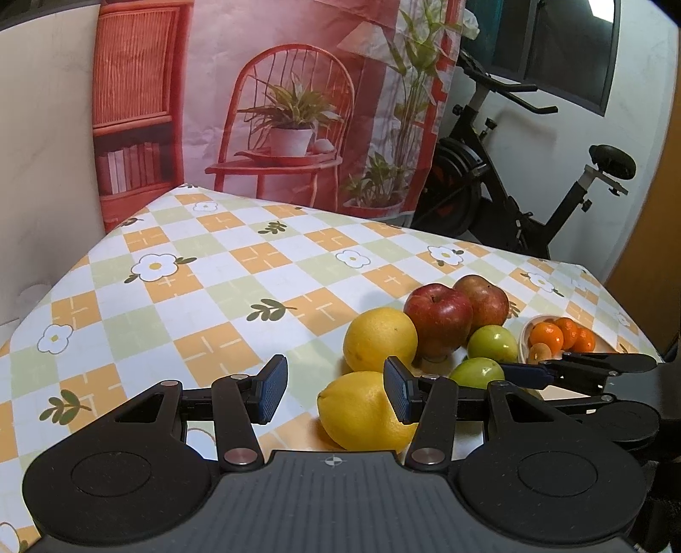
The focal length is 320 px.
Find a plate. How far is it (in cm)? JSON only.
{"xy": [523, 334], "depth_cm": 28.6}
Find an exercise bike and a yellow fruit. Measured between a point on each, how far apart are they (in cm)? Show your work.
Exercise bike: pixel (452, 206), depth ≈ 135.1 cm
Yellow fruit: pixel (381, 333), depth ≈ 22.1 cm
Gap across the image ≈ 64.3 cm
Depth gap = 135.1 − 22.1 = 113.0 cm
Total distance = √(gap across the image² + depth gap²) = √(64.3² + 113.0²) = 130.0 cm
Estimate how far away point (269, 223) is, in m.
0.44
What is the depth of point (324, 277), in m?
0.35
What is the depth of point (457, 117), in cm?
123.3
